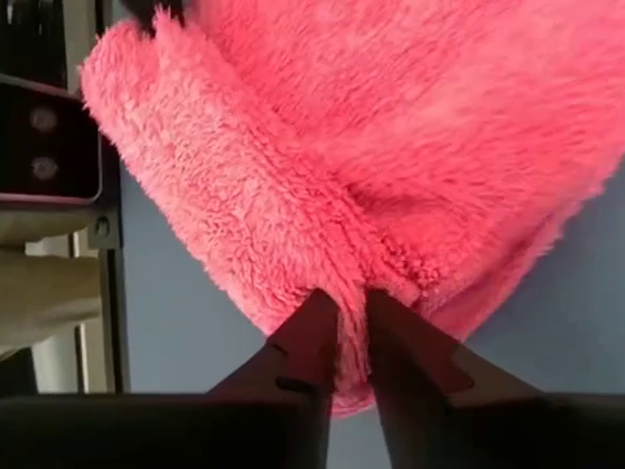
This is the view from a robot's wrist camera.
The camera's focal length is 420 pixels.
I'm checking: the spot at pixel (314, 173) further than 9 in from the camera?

No.

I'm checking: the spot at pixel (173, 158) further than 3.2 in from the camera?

Yes.

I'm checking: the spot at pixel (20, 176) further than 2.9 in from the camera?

Yes.

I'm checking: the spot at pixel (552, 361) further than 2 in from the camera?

Yes.

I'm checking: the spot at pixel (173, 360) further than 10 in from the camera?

No.

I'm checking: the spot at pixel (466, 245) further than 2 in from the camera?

Yes.

